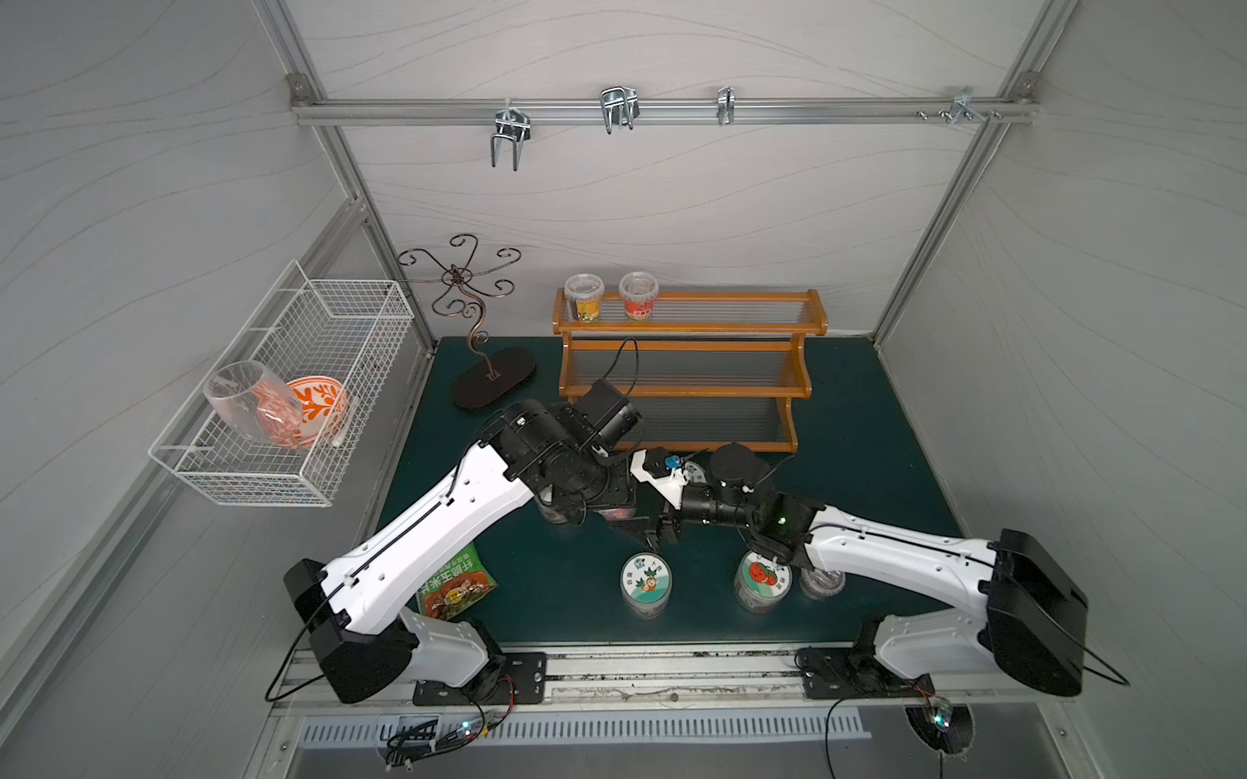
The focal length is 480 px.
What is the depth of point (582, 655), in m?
0.79
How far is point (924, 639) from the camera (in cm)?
57.4
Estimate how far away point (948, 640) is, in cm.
53.4
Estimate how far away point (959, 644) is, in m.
0.52
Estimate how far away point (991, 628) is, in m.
0.43
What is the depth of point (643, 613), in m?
0.79
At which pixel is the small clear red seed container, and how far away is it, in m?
(639, 289), 0.835 m
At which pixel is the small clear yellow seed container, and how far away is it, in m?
(584, 291), 0.824 m
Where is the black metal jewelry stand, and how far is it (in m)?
(475, 389), 1.130 m
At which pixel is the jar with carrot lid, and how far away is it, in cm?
(646, 577), 77.4 cm
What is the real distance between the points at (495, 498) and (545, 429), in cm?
8.3
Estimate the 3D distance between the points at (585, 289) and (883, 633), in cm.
68.7
